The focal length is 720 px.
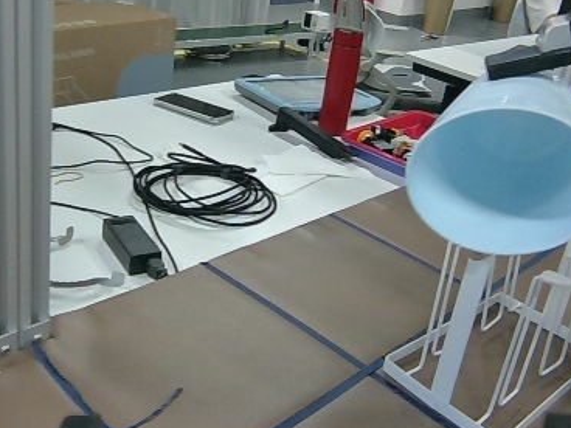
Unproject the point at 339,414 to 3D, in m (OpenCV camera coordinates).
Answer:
(0.047, 0.177, 0.650)

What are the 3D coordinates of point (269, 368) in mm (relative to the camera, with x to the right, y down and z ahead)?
(-16, 146, 690)

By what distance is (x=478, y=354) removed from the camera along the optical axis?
0.763m

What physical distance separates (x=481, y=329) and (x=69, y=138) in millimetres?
808

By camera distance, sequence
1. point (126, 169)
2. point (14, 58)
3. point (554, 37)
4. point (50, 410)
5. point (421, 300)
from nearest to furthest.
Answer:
1. point (554, 37)
2. point (14, 58)
3. point (50, 410)
4. point (421, 300)
5. point (126, 169)

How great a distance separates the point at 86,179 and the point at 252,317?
0.511 m

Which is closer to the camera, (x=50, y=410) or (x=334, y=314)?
(x=50, y=410)

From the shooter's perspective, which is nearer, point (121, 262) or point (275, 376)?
point (275, 376)

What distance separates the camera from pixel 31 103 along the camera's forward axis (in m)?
0.552

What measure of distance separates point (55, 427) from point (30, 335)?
3.88 inches

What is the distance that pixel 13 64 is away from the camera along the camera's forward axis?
0.525 metres

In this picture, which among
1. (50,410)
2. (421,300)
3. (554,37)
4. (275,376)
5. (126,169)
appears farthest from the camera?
(126,169)

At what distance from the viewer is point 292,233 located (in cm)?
93.4

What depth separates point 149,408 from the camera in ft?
2.023

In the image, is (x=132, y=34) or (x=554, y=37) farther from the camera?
(x=132, y=34)

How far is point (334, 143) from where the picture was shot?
4.549 ft

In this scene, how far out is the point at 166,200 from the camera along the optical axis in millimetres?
1112

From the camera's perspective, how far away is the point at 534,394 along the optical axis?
719 millimetres

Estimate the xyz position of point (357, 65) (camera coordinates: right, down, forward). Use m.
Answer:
(0.147, -0.302, 1.452)

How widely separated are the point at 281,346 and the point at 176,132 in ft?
2.470

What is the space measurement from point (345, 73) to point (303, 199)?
36.7cm

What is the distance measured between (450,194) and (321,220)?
586mm

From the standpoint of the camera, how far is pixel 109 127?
4.430 ft
